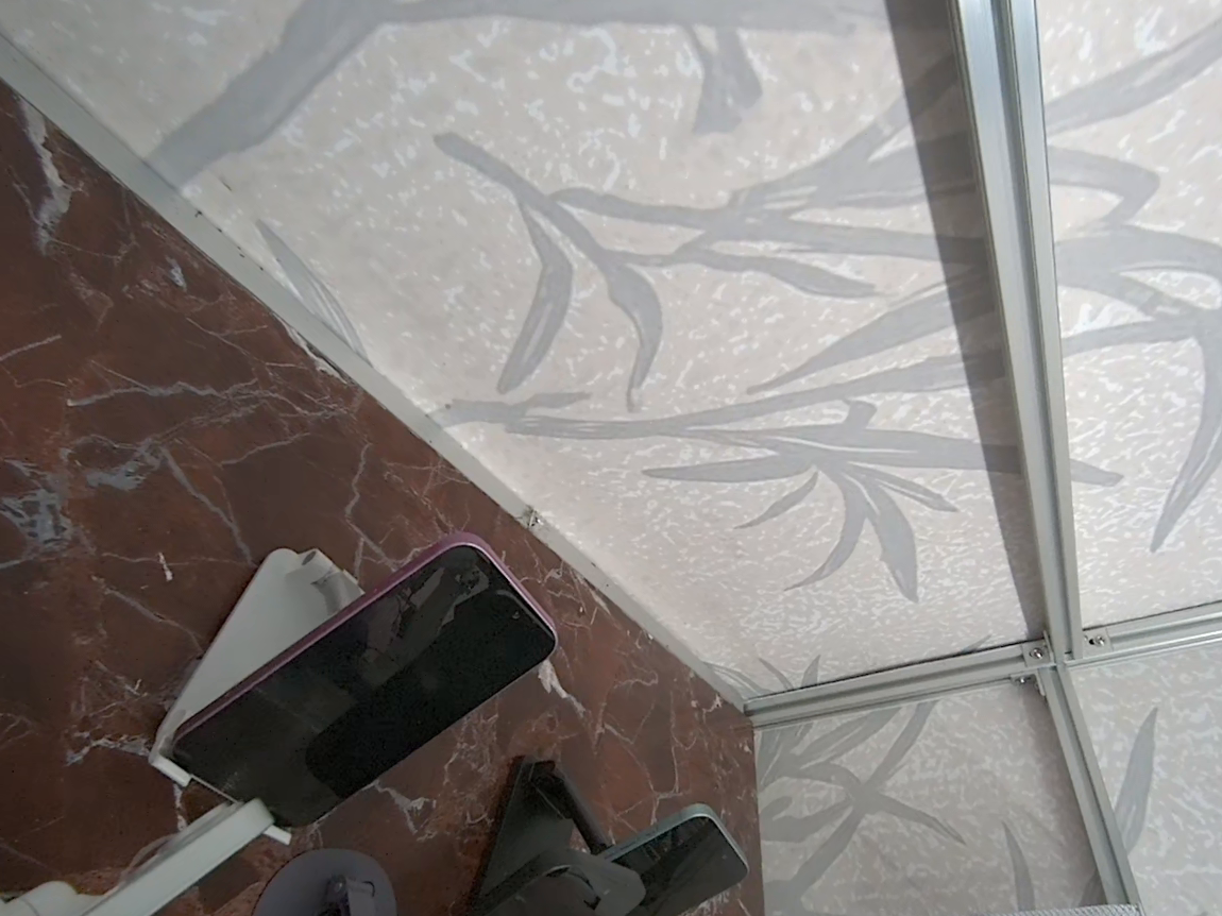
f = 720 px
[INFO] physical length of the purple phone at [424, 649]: 14.7 cm
